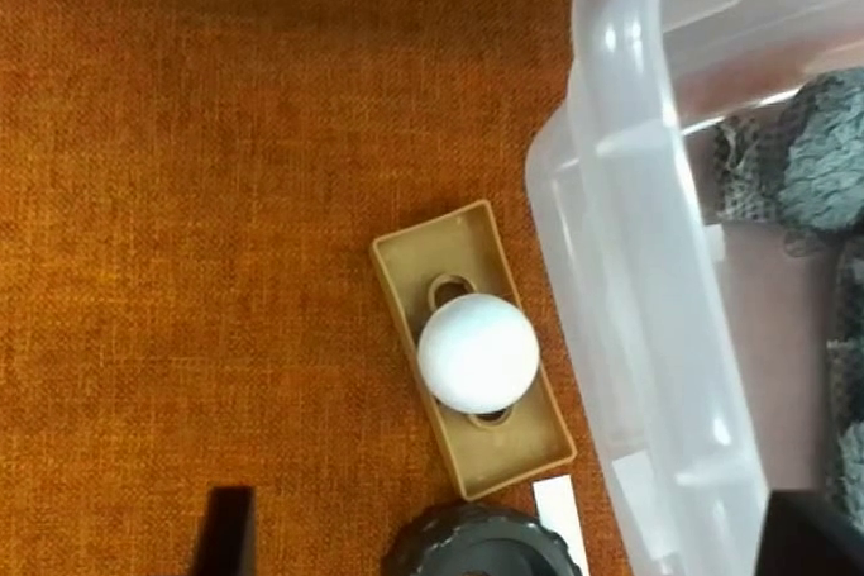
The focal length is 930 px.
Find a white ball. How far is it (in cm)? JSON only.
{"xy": [477, 339], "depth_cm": 27.5}
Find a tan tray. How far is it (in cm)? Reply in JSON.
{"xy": [438, 261], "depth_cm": 30.5}
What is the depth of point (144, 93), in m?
0.294
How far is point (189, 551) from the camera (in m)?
0.300
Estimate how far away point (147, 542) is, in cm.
29.8
